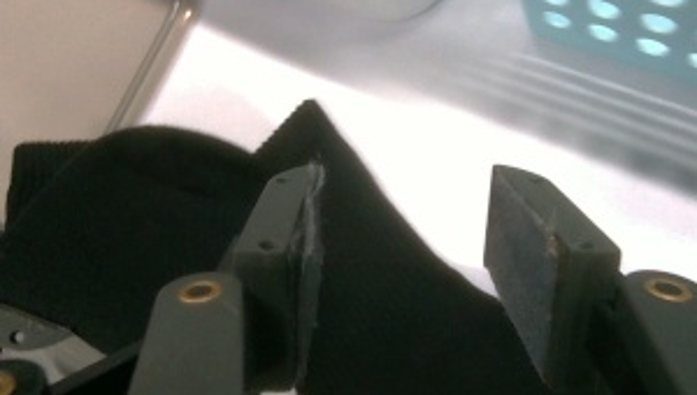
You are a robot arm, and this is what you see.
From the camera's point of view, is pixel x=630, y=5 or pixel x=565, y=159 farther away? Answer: Pixel x=565, y=159.
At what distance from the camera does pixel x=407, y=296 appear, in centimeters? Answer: 18.2 cm.
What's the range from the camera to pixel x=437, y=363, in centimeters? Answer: 17.2 cm.
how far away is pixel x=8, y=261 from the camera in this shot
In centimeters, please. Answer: 18.6 cm.
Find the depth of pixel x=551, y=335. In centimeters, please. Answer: 7.5 cm.
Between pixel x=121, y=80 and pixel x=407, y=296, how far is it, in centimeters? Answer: 19.6 cm.
